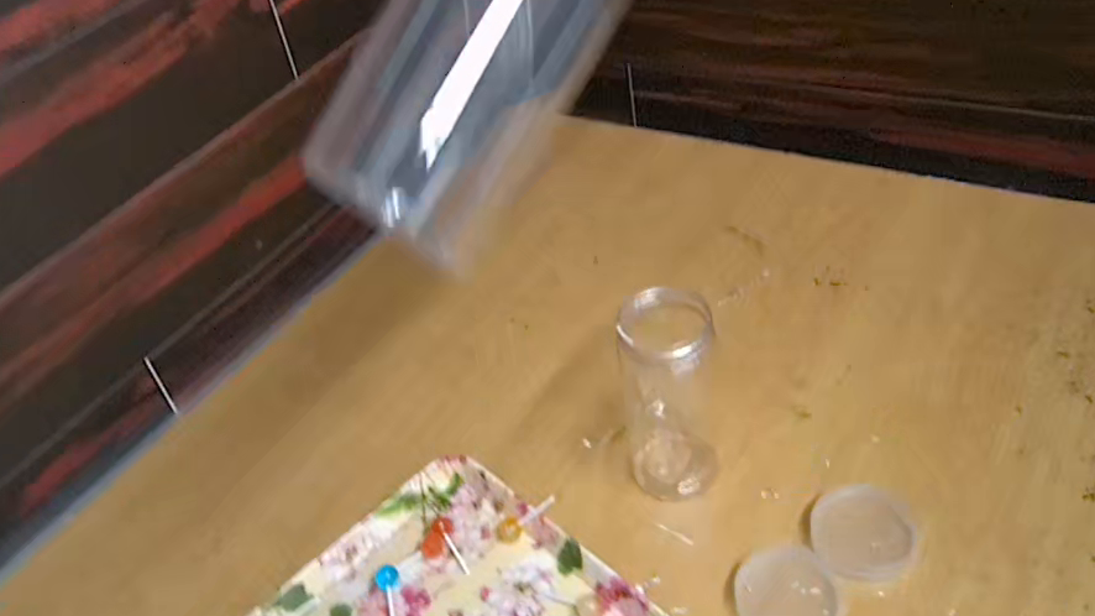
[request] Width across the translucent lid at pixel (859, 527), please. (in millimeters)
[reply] The translucent lid at pixel (859, 527): about 57 mm.
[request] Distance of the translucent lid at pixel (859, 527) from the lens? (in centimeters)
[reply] Roughly 46.8 cm from the viewpoint.
